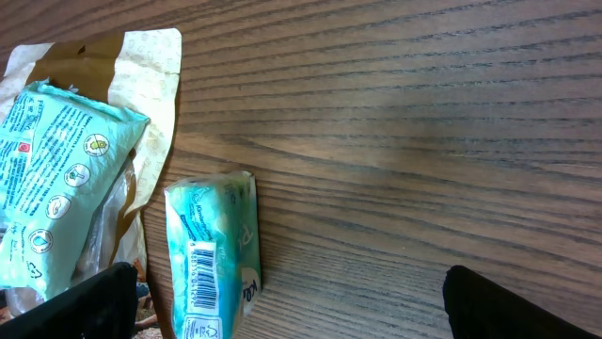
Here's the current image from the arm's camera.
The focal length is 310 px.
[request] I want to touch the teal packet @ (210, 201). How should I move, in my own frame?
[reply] left: 38 millimeters, then up: 4 millimeters, then forward: 40 millimeters
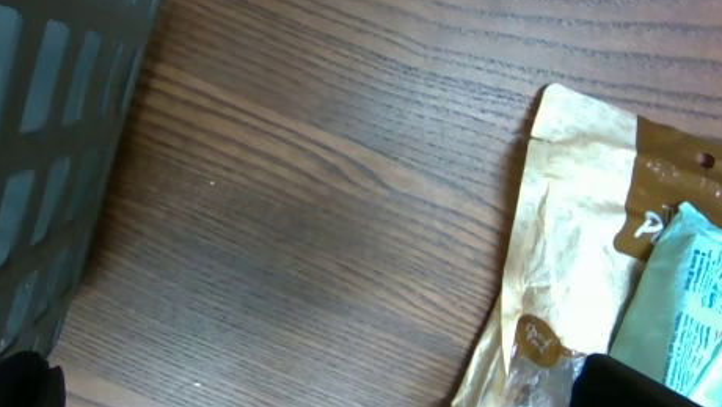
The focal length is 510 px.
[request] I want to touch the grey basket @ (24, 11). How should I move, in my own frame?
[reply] left: 65 millimeters, then up: 60 millimeters, then forward: 56 millimeters
